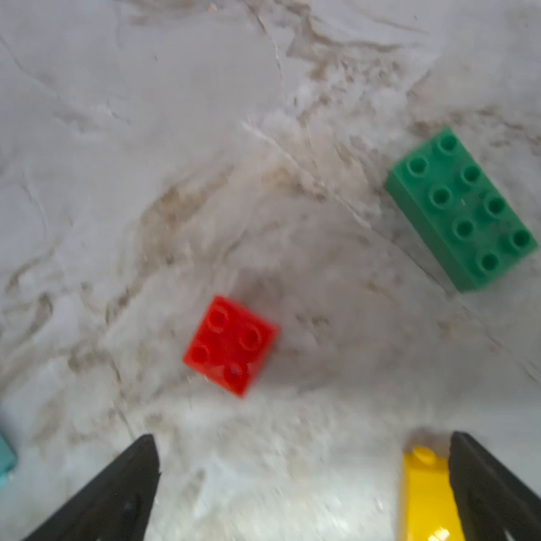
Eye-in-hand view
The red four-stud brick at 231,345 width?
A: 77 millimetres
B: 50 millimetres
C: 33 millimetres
C: 33 millimetres
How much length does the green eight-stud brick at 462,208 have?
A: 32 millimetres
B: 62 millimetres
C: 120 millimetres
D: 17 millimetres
B: 62 millimetres
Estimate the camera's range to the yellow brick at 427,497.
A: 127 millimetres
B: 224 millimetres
A: 127 millimetres
